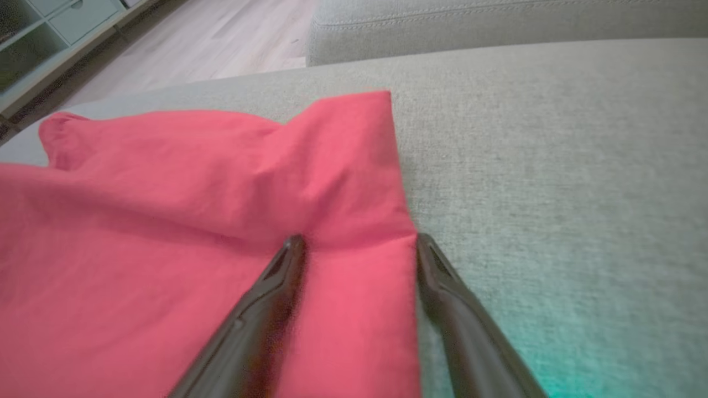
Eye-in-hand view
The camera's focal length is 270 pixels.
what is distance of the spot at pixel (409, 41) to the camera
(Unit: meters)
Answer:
0.339 meters.
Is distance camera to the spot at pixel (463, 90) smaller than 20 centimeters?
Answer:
Yes.
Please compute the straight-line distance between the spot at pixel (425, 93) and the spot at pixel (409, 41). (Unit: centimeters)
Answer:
23.6 centimeters.
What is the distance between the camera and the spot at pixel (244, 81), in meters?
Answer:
0.242 meters.
